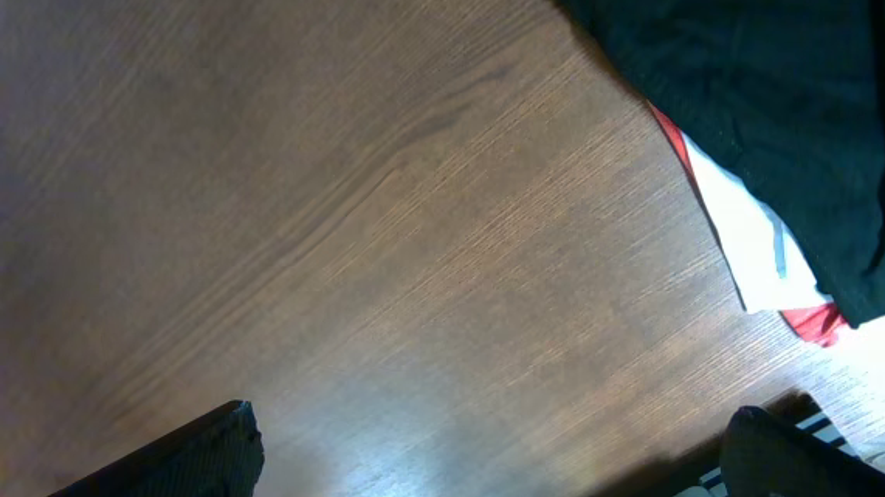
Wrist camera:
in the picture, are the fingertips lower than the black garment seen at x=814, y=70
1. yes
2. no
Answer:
1
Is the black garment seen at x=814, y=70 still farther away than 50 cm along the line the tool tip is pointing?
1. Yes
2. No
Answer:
2
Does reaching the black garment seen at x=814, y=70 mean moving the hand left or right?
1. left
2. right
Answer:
2
